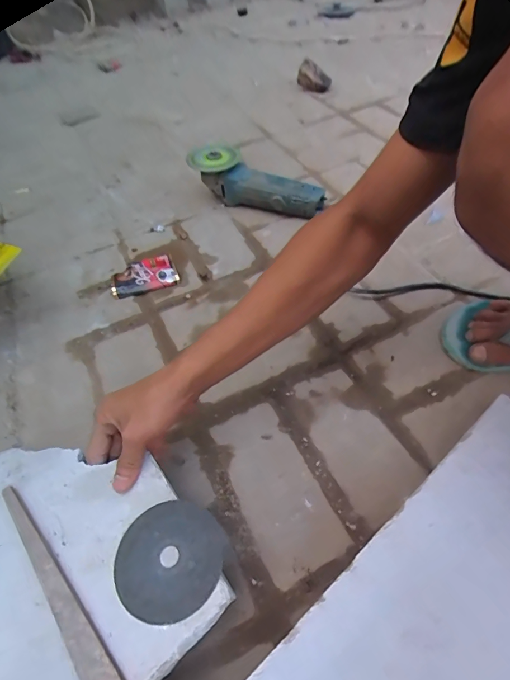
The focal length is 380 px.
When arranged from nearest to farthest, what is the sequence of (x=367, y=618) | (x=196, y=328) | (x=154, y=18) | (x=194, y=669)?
(x=367, y=618) → (x=194, y=669) → (x=196, y=328) → (x=154, y=18)

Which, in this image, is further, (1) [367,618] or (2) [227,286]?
(2) [227,286]

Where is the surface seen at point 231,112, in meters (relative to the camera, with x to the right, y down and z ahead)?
(-0.059, -0.579, 0.964)

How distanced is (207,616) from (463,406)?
0.345 metres

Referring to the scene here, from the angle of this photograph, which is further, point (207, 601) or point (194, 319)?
point (194, 319)

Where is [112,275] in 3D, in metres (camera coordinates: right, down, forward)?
(-0.244, -0.110, 0.646)

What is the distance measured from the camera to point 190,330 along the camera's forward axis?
0.562 m

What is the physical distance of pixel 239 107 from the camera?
98.1 cm

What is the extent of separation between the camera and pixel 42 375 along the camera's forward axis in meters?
0.532

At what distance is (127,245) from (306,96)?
1.945ft

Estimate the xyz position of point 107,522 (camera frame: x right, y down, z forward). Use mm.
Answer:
(-130, 161, 334)

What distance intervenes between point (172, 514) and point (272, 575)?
12.0 cm

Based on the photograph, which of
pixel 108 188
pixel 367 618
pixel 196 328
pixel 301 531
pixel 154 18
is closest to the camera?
pixel 367 618

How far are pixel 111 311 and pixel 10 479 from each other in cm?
29.1

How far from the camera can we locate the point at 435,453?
1.354 ft

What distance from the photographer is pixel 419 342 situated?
1.646 ft

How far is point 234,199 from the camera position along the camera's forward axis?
2.310 ft

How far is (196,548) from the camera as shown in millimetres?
314

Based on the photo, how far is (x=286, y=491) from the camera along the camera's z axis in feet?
1.344

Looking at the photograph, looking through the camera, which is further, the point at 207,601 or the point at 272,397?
the point at 272,397

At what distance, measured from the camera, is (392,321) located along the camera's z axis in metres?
0.532

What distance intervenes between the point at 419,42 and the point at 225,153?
2.584ft

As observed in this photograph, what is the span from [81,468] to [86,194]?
679 millimetres
